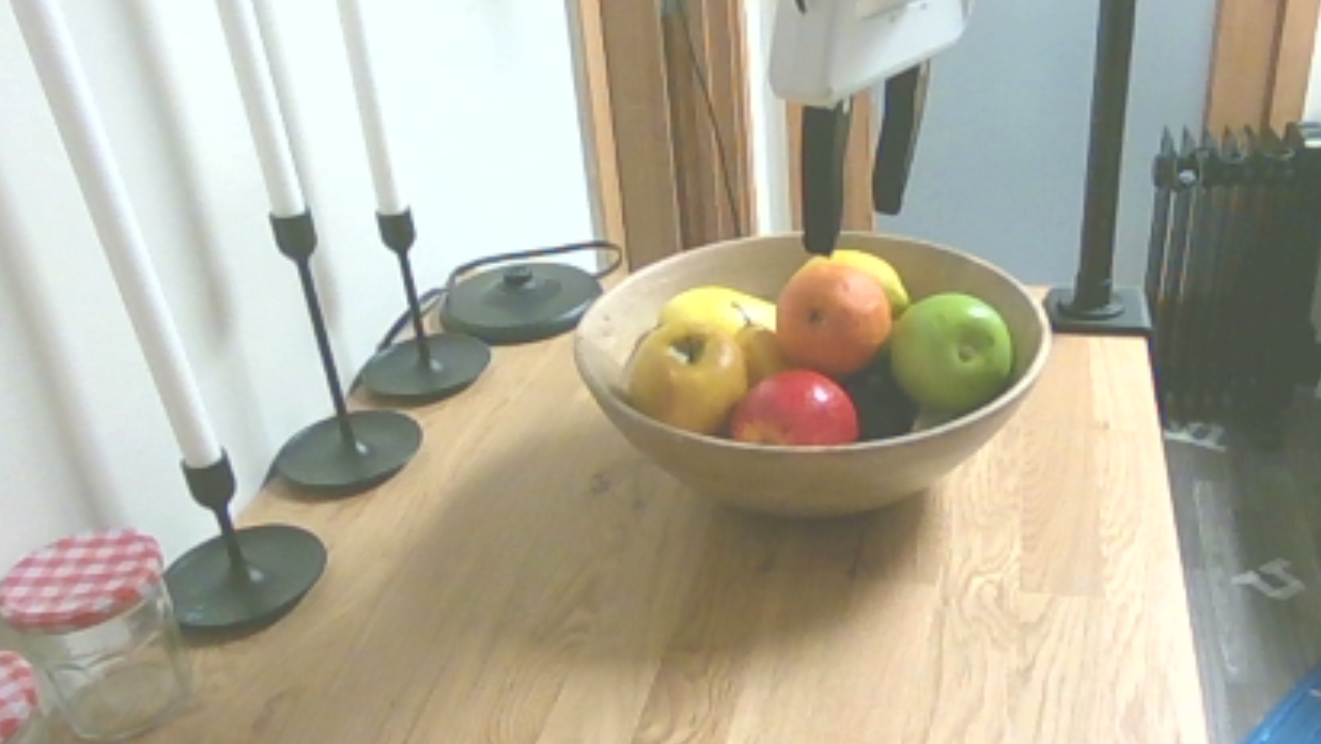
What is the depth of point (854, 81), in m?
0.66
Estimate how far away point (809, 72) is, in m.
0.63
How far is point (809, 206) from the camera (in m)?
0.72
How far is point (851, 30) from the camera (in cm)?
64.1
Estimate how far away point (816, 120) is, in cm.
68.6
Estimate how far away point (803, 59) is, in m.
0.63
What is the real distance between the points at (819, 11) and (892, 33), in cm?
8.1
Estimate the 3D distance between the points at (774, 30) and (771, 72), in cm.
2.1
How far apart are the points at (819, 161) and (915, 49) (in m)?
0.09
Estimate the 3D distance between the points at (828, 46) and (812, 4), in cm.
2.1
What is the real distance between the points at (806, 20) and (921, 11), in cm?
11.9
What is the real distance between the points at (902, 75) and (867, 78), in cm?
9.0
